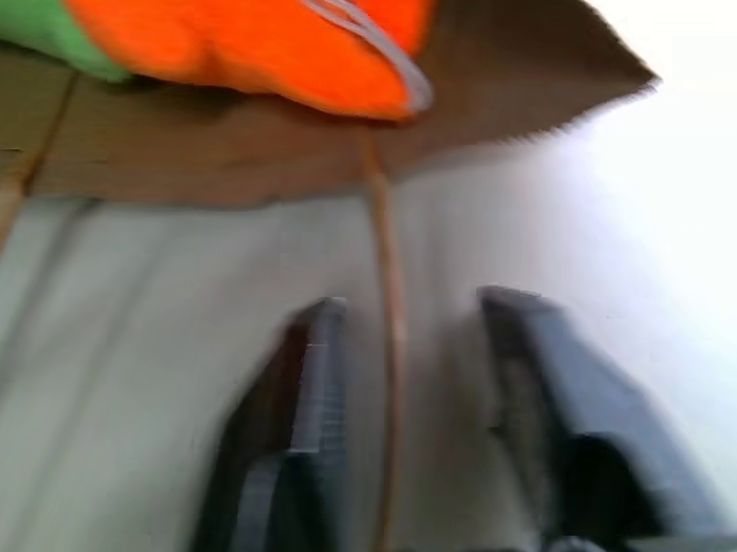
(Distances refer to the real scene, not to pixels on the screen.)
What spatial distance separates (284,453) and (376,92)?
0.081 meters

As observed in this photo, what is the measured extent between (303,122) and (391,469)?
0.075m

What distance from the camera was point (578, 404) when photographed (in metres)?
0.065

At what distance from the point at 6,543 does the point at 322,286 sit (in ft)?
0.221

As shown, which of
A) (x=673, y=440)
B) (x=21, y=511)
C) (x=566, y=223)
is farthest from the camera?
(x=566, y=223)

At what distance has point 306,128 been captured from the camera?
0.380 ft

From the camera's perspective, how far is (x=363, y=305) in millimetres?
103

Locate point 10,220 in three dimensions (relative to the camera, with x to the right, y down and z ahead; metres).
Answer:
(-0.078, -0.012, 0.114)

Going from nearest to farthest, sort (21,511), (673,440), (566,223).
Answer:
(673,440)
(21,511)
(566,223)

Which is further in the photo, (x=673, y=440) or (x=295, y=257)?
(x=295, y=257)

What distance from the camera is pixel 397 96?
11.4 centimetres

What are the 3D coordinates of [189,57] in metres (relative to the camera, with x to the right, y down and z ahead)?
(-0.037, -0.046, 0.111)

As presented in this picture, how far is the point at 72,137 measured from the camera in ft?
0.401

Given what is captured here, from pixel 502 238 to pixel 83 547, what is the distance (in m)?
0.098

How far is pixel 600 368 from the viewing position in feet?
0.232

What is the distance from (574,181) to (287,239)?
2.65 inches

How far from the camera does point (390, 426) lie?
0.091 m

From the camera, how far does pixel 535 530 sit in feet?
0.245

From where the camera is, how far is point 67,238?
11.5 cm

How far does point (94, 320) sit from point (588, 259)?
0.105 m

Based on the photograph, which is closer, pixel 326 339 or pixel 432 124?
pixel 326 339

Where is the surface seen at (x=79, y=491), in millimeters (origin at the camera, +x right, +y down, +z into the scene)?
(-50, 37, 90)
